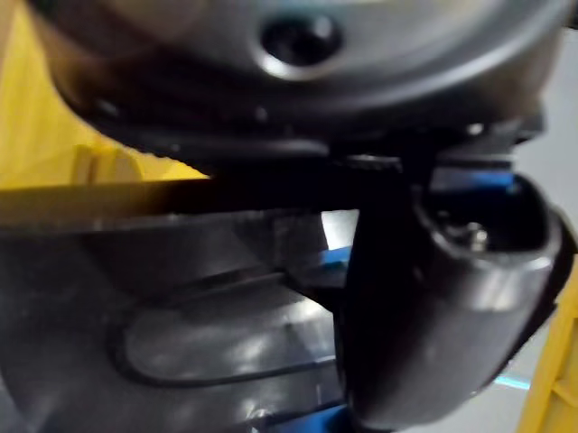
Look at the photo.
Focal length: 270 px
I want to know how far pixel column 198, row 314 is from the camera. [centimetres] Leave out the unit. 8.5
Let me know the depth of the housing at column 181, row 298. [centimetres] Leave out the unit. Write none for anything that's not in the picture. 8.0
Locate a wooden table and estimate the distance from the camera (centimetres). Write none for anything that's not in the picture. none
